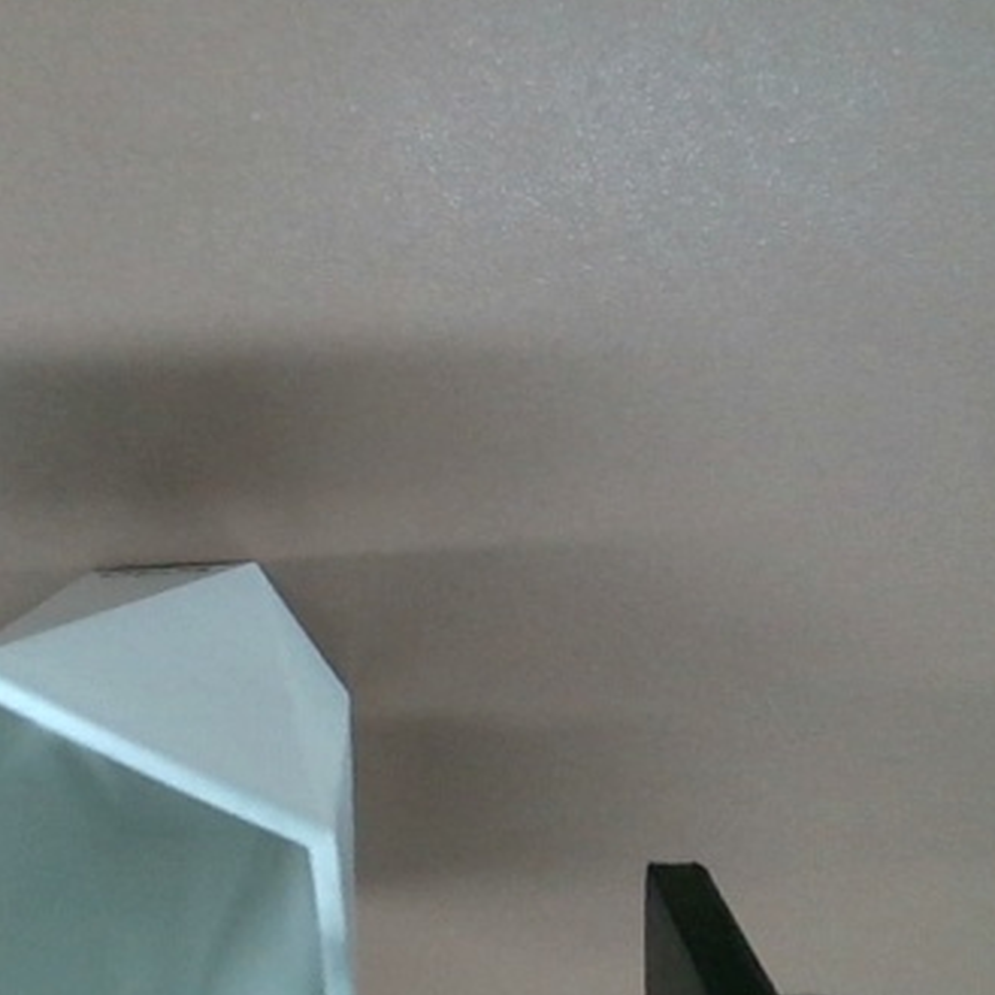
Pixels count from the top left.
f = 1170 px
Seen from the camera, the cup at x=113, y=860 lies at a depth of twenty-two centimetres.
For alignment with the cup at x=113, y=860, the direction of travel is left.
